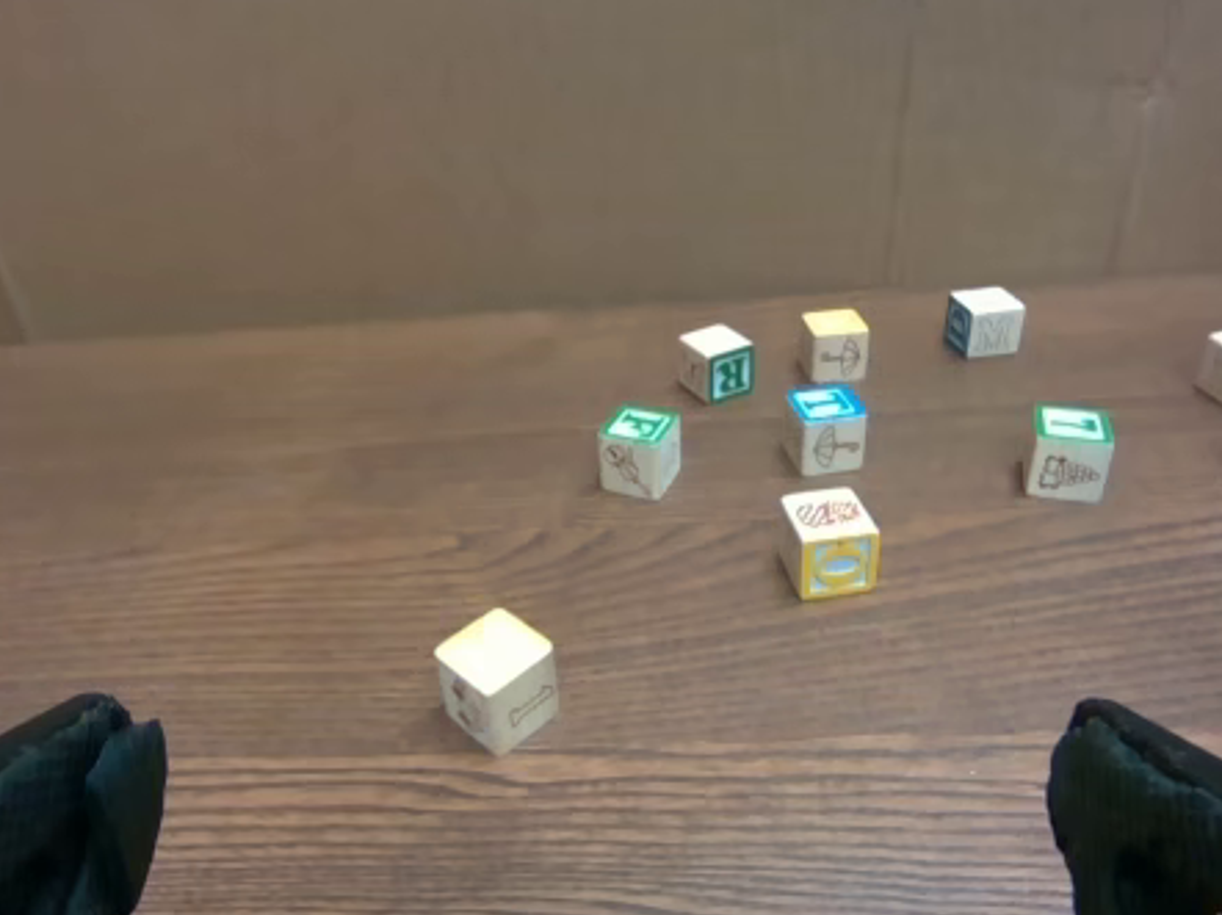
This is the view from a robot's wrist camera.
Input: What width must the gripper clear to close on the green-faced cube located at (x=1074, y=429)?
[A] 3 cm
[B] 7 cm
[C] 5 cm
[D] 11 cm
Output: [A]
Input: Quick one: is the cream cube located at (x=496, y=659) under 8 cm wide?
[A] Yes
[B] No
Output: [A]
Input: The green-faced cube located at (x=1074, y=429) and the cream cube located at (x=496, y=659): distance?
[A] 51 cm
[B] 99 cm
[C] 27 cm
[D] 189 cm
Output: [C]
